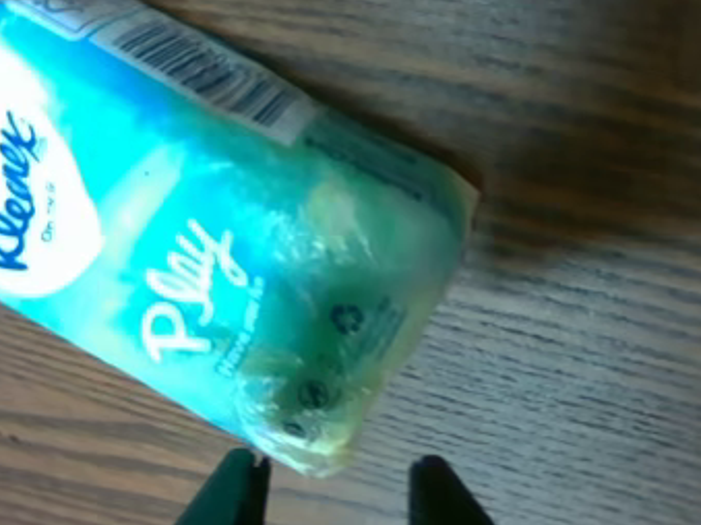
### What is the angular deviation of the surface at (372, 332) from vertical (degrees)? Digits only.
55

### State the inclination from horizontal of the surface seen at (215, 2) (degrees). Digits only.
0

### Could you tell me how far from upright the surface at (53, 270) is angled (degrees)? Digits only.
86

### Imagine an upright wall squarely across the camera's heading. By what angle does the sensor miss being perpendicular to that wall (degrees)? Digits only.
34

